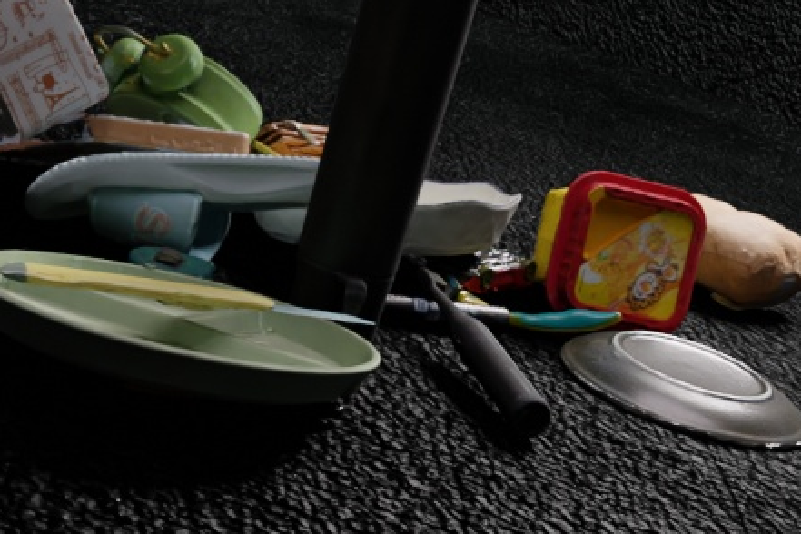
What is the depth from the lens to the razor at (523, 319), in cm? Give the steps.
Opposite edges: (454, 296), (616, 325)
Physical size across the view ≈ 11.8 cm
Apparent size = √((616 − 454)² + (325 − 296)²) = 165 px
Focal length ≈ 1670 px
Depth = focal length × physical size / apparent size = 1670 × 11.8 / 165 = 119.4 cm
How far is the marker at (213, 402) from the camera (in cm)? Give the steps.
Opposite edges: (118, 394), (341, 408)
Physical size across the view ≈ 11.9 cm
Apparent size = √((341 − 118)² + (408 − 394)²) = 223 px
Depth = focal length × physical size / apparent size = 1670 × 11.9 / 223 = 89.1 cm
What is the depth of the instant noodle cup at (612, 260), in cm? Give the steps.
Opposite edges: (537, 235), (697, 269)
Physical size across the view ≈ 12.7 cm
Apparent size = √((697 − 537)² + (269 − 235)²) = 164 px
Depth = focal length × physical size / apparent size = 1670 × 12.7 / 164 = 129.3 cm
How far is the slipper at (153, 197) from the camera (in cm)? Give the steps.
Opposite edges: (25, 199), (302, 208)
Physical size across the view ≈ 18.6 cm
Apparent size = √((302 − 25)² + (208 − 199)²) = 277 px
Depth = focal length × physical size / apparent size = 1670 × 18.6 / 277 = 112.1 cm
